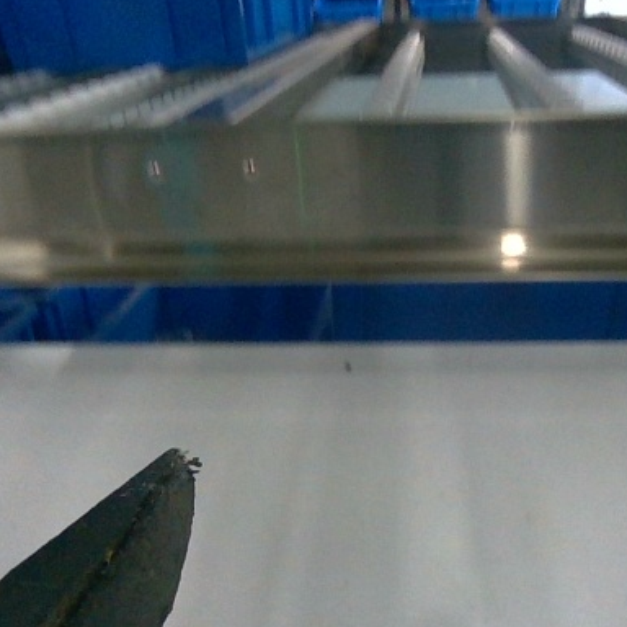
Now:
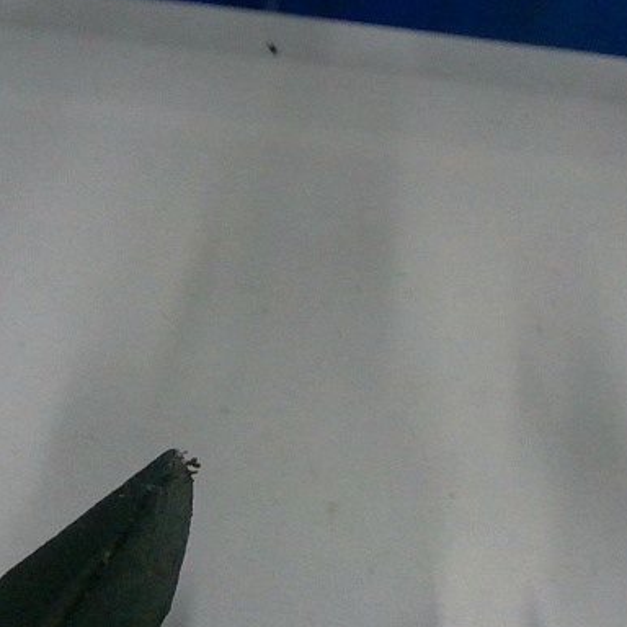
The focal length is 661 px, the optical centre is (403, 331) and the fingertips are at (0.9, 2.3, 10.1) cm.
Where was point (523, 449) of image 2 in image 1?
[518, 549]
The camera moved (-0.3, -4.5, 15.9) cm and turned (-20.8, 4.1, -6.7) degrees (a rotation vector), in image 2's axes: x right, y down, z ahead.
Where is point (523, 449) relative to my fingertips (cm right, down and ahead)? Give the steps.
Match in image 1: (518, 549)
Lens distortion: small
Corrected for the turn = (518, 549) rotated by (20.8, -4.1, 6.7) degrees = (454, 310)
Parallax in y = 310 - 449 = -139 px
Pixels from centre = 310 - 331 = -21 px
Depth = (focal length · move down - pixels from centre · move ahead) / parallax = (661 · (-4.5) - (-21) · 15.9) / (-139) = (-2974.5 - (-333.9)) / (-139) = -2640.6 / (-139) = 19.0 cm
Right of the camera = (x - centre x) · depth / focal length = (523 - 403) · 19.0 / 661 = 3.4 cm
Down from the camera = (y - centre y) · depth / focal length = (449 - 331) · 19.0 / 661 = 3.4 cm
From the fingertips = (right, down, depth) - fingertips = (3.4, 3.4, 19.0) - (0.9, 2.3, 10.1) = (2.5, 1.1, 8.9) cm
Between the fingers? no
